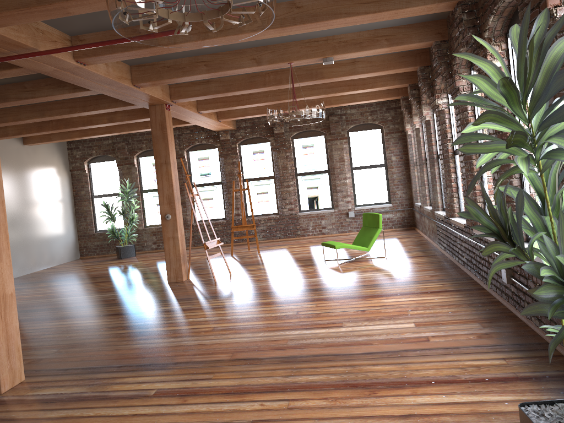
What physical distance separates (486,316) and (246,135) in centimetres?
923

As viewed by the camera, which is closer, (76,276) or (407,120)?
(76,276)

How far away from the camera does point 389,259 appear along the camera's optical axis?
27.7 feet

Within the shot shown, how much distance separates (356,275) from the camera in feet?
24.2

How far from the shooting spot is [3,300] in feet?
13.7

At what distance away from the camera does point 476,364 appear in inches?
144

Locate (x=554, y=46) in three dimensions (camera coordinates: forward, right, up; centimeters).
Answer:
(193, 108, 56)

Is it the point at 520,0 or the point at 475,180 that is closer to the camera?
the point at 475,180

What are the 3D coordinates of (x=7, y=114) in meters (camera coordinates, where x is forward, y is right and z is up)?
(8.81, -4.96, 1.34)

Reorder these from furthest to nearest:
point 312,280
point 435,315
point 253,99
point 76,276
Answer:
point 76,276, point 253,99, point 312,280, point 435,315

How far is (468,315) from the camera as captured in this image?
485 cm

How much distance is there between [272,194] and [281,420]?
402 inches

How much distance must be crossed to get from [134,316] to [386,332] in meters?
3.34

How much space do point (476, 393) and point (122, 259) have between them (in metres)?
10.8

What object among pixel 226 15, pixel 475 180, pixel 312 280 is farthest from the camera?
pixel 312 280

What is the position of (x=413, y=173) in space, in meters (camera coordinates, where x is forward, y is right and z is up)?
(12.07, 3.25, 0.39)

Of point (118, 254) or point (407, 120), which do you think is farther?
point (118, 254)

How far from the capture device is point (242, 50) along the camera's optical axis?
667 centimetres

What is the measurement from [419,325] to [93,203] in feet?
37.7

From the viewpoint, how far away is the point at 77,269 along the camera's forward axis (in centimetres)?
1152

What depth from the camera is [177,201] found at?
8.49m

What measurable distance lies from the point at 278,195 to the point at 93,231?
5436 millimetres

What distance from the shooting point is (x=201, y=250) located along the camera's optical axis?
1262 centimetres
